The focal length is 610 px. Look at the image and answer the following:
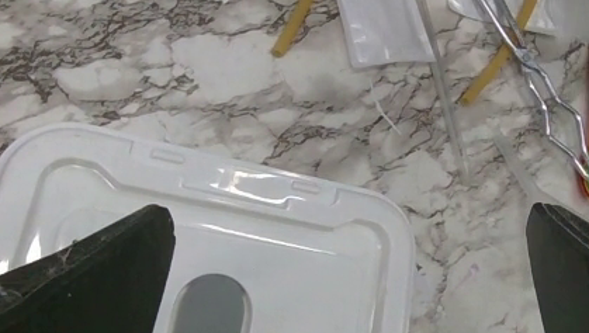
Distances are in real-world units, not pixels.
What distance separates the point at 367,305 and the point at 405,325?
0.081 ft

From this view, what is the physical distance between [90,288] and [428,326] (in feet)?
0.898

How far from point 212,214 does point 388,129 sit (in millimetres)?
122

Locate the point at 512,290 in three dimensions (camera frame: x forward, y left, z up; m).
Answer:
(0.372, -0.138, -0.078)

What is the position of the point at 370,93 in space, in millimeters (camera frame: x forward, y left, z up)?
(374, -48, 45)

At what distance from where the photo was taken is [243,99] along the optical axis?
0.349m

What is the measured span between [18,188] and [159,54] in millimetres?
99

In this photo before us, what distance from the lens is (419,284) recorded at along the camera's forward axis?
0.355m

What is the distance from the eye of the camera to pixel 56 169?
0.990 ft

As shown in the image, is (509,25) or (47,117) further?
(509,25)

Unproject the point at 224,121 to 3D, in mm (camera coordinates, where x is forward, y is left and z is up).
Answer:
(343, 37, 25)

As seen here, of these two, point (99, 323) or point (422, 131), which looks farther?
point (422, 131)

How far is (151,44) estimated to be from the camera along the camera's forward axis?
13.41 inches

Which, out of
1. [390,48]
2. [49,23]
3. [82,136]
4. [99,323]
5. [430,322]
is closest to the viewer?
[99,323]

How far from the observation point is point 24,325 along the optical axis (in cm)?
9.2

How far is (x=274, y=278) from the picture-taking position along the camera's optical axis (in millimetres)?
316

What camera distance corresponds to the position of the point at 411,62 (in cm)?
38.7

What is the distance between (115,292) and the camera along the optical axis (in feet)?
0.399

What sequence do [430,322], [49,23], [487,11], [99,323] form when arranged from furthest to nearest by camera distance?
[487,11], [430,322], [49,23], [99,323]

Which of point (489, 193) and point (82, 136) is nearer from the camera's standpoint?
point (82, 136)

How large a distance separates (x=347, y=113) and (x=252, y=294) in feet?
0.402

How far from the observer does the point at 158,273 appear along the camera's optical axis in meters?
0.145

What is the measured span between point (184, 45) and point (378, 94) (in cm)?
11.8
